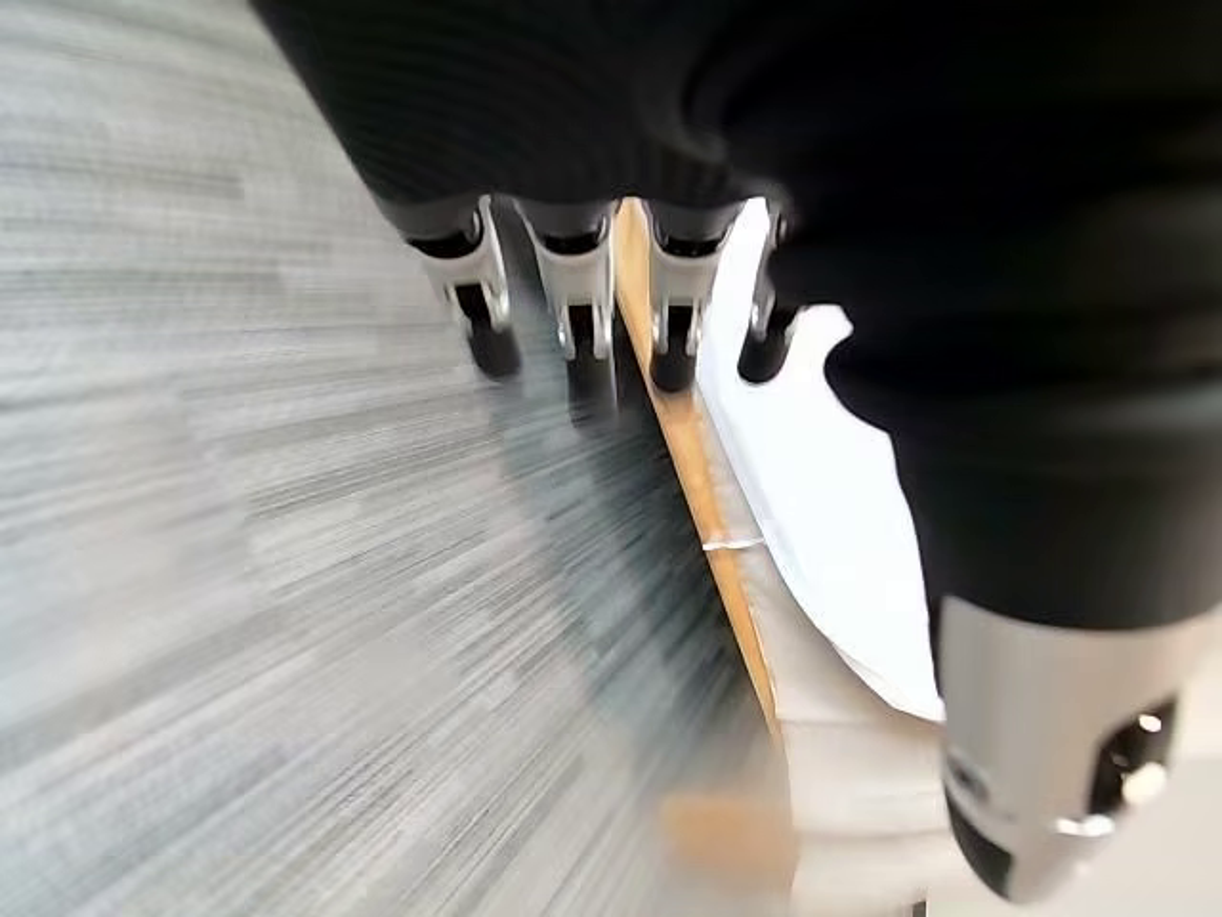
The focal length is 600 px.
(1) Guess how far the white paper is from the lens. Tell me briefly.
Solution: The white paper is at a depth of 0.631 m.
